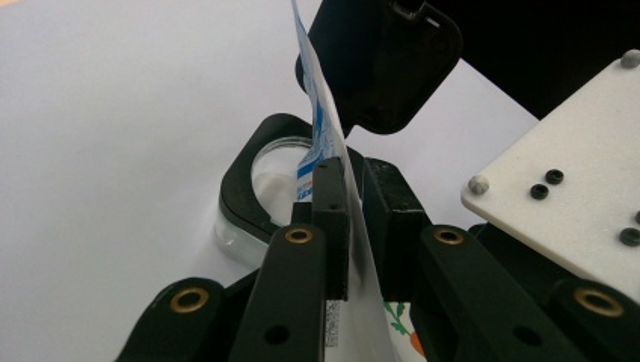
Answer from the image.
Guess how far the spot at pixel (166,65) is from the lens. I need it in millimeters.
The spot at pixel (166,65) lies at roughly 280 mm from the camera.
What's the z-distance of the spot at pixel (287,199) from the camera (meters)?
The spot at pixel (287,199) is at a depth of 0.178 m.
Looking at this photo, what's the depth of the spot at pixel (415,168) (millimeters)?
The estimated depth of the spot at pixel (415,168) from the camera is 322 mm.
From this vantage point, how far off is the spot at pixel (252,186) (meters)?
The distance between the lens and the spot at pixel (252,186) is 0.170 m.
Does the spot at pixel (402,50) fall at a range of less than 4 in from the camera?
No
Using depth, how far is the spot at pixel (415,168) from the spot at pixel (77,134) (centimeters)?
distance from the spot at pixel (415,168) to the spot at pixel (77,134) is roughly 28.2 cm
